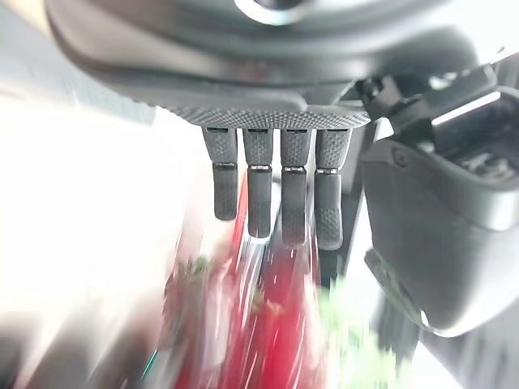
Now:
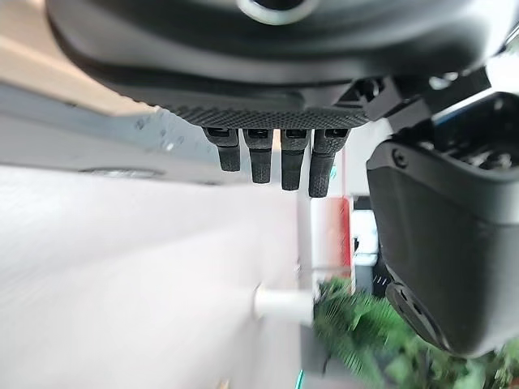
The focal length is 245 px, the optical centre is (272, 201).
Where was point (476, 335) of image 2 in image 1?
on the gripper
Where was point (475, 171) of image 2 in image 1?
on the gripper
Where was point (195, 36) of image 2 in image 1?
on the gripper
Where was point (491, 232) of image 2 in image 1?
on the gripper
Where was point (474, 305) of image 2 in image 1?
on the gripper
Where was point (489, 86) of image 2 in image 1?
on the gripper
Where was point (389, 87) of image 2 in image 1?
on the gripper
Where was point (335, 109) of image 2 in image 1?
on the gripper
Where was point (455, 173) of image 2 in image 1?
on the gripper
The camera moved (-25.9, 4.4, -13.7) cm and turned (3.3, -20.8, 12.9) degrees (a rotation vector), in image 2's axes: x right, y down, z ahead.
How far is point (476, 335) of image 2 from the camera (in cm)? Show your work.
In image 1: it moves with the camera, so can't triangulate
Depth by eye ~ 6.4 cm
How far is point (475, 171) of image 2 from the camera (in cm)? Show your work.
In image 1: it moves with the camera, so can't triangulate
Depth by eye ~ 4.8 cm
